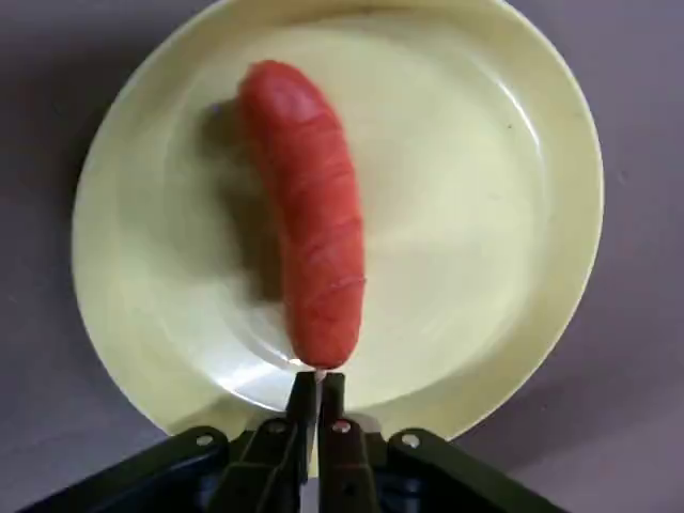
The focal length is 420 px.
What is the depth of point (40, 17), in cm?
11.0
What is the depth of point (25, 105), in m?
0.117
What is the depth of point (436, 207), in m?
0.159
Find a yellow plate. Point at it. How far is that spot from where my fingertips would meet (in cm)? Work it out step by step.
Where the fingertips would meet: at (321, 397), depth ~ 15.6 cm
Yellow plate: at (464, 111), depth ~ 14.7 cm
Forward = object depth - fingertip depth = 14.7 - 15.6 = -0.9 cm
Right of the fingertips ~ 5.1 cm
Down from the fingertips ~ -10.4 cm
Straight-line distance = sqrt(forward**2 + right**2 + down**2) = sqrt((-0.9)**2 + 5.1**2 + (-10.4)**2) = 11.6 cm
